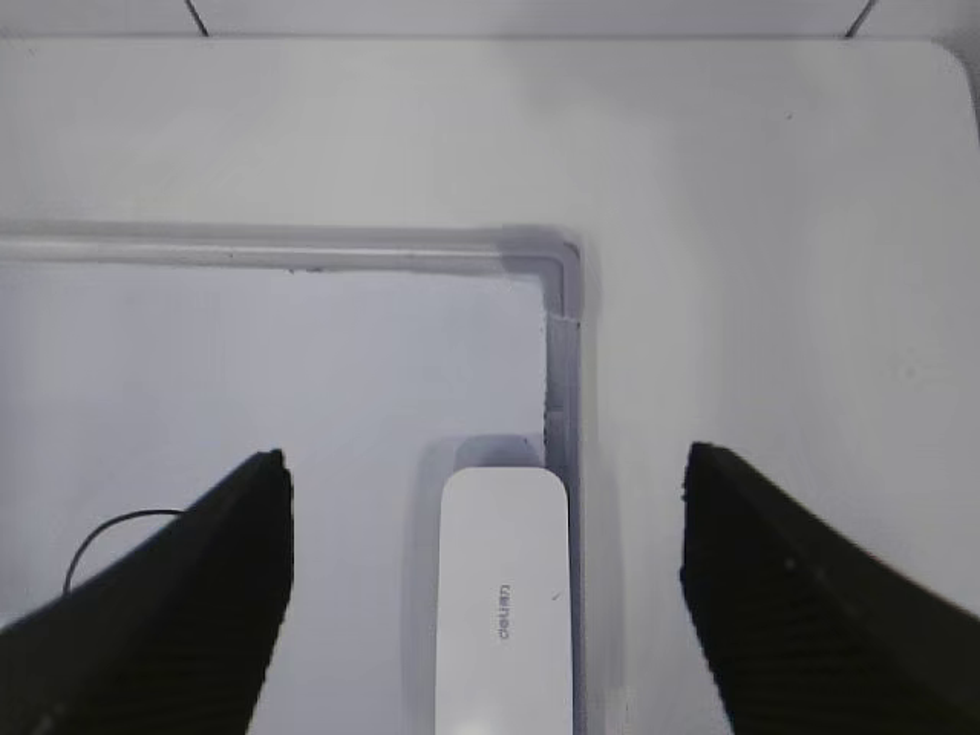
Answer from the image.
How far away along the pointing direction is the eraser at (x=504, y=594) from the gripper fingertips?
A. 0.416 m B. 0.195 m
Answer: B. 0.195 m
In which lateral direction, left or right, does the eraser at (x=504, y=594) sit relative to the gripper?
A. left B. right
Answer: B. right
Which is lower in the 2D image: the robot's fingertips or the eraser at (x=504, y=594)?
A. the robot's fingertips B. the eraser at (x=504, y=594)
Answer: B. the eraser at (x=504, y=594)
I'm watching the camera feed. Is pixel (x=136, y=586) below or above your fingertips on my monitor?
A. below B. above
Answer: A. below
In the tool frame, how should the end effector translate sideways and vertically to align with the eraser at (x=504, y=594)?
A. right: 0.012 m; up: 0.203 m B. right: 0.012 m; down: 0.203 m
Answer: B. right: 0.012 m; down: 0.203 m
